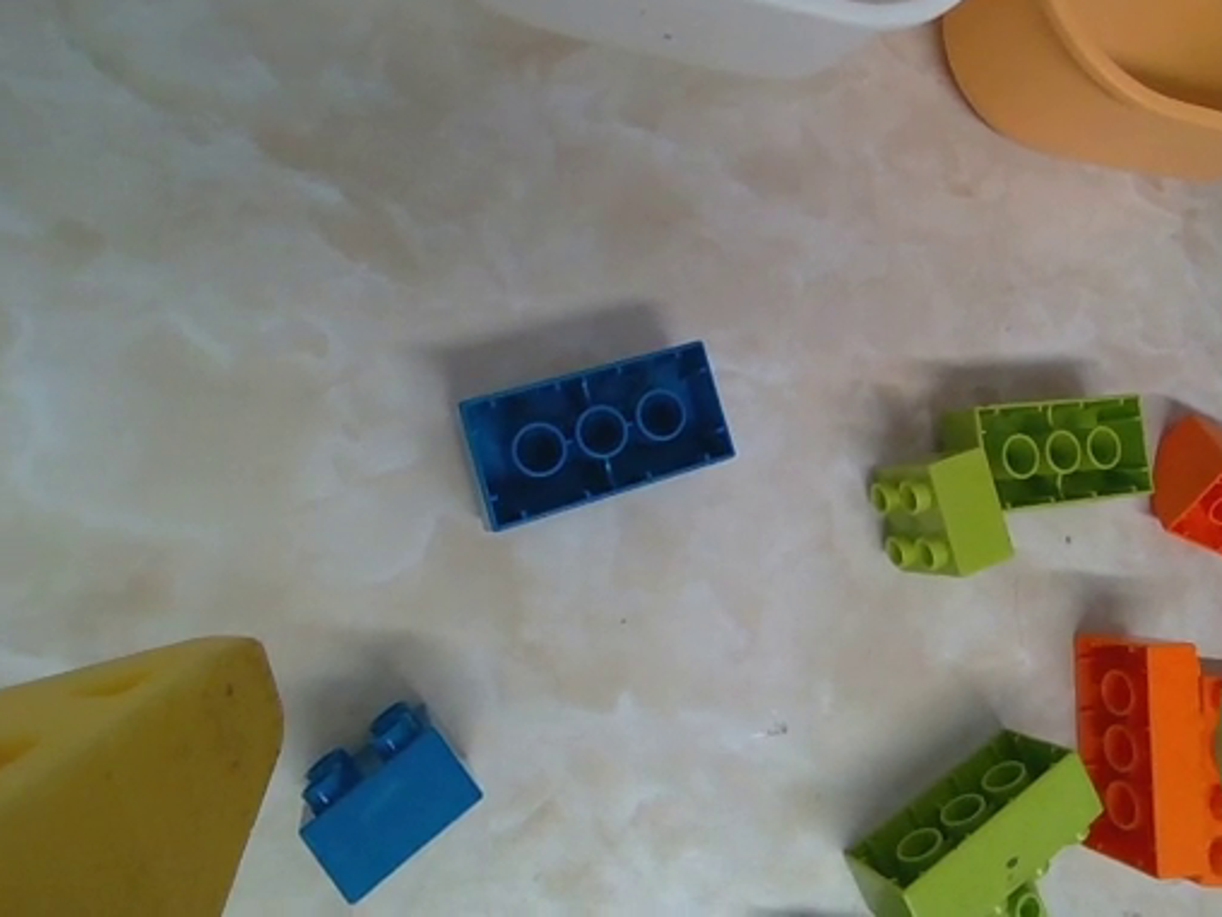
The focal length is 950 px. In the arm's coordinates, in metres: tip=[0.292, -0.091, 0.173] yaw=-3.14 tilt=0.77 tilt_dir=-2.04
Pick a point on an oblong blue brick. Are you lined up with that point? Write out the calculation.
Oblong blue brick: at (592, 436)
Going straight down, the gripper lands at: (487, 608)
Offset right in the image ≈ 0.020 m
Offset up in the image ≈ 0.042 m
Image right, in the arm's axes = (cos(yaw), sin(yaw)) = (cos(-3.14), sin(-3.14)) = (-1.000, -0.002)
Image up, in the arm's axes = (-sin(yaw), cos(yaw)) = (0.002, -1.000)
Move = offset right · image right + offset up · image up = 0.020 · (-1.000, -0.002) + 0.042 · (0.002, -1.000) = (-0.020, -0.042) m
Goal = tip + move = (0.292, -0.091) + (-0.020, -0.042) = (0.272, -0.133) m
Length of the move = √((-0.020)² + (-0.042)²) = 0.047 m
Lined up (within 0.02 m)? 0.047 ≥ 0.02, so no
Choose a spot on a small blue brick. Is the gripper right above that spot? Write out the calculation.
Small blue brick: at (390, 797)
Going straight down, the gripper lands at: (487, 608)
Offset right in the image ≈ -0.022 m
Offset up in the image ≈ -0.036 m
Image right, in the arm's axes = (cos(yaw), sin(yaw)) = (cos(-3.14), sin(-3.14)) = (-1.000, -0.002)
Image up, in the arm's axes = (-sin(yaw), cos(yaw)) = (0.002, -1.000)
Move = offset right · image right + offset up · image up = -0.022 · (-1.000, -0.002) + (-0.036) · (0.002, -1.000) = (0.022, 0.036) m
Goal = tip + move = (0.292, -0.091) + (0.022, 0.036) = (0.314, -0.055) m
Length of the move = √(0.022² + 0.036²) = 0.042 m
Lined up (within 0.02 m)? 0.042 ≥ 0.02, so no
